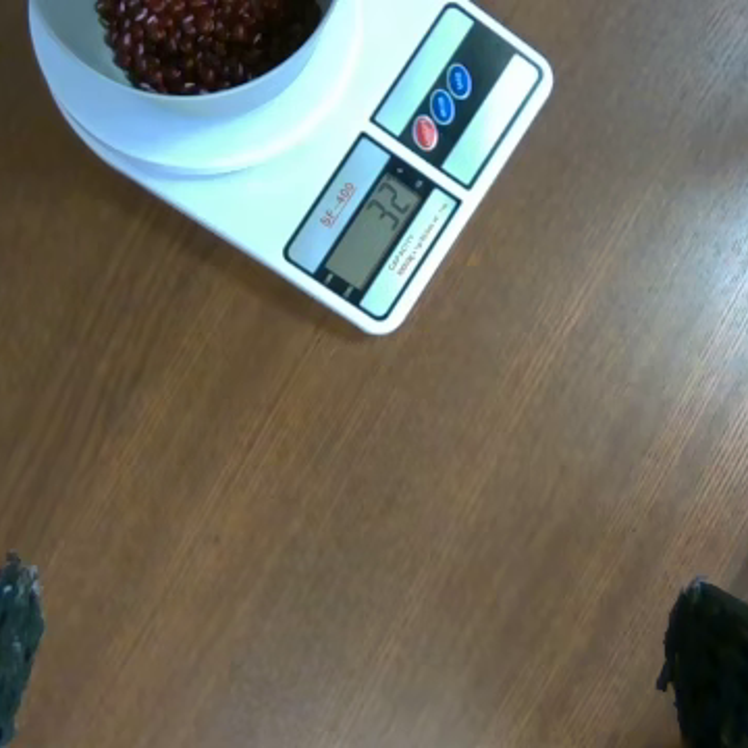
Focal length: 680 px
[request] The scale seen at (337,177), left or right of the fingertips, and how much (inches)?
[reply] Left by 0.5 in.
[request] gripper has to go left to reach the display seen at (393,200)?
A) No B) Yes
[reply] A)
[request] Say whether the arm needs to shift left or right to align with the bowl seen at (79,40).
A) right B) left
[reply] B)
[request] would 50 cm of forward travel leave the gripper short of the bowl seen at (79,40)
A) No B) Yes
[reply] A)
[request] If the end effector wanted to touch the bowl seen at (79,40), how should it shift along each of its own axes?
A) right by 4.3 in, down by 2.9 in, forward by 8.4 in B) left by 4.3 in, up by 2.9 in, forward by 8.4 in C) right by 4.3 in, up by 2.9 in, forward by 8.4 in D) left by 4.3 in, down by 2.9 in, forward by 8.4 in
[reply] B)
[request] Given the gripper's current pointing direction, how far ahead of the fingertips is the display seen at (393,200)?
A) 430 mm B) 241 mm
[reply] B)
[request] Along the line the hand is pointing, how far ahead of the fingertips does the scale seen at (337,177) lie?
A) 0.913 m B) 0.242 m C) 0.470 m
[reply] B)
